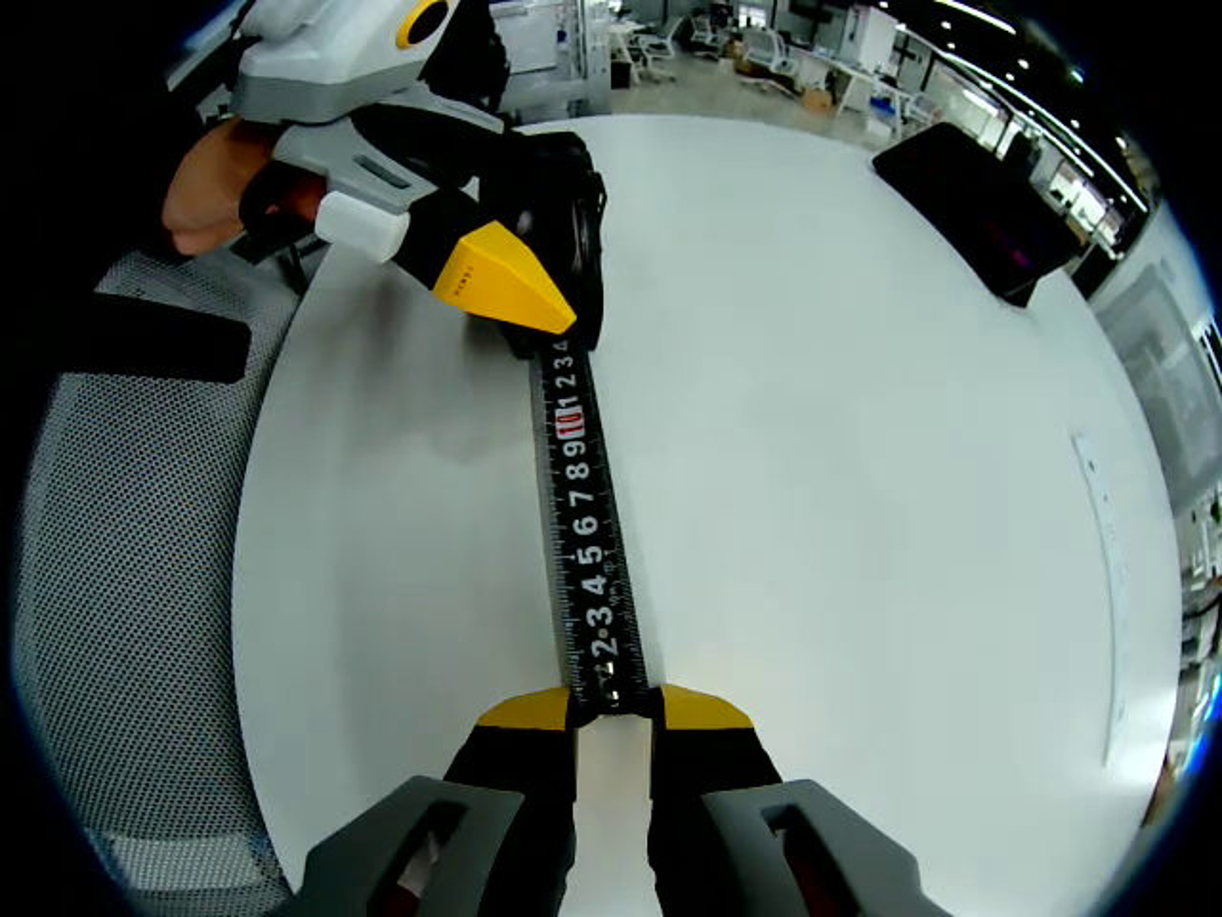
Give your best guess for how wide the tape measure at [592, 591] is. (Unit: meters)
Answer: Just about 0.023 m.
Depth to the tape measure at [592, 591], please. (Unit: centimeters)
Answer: 11.9 cm or so.
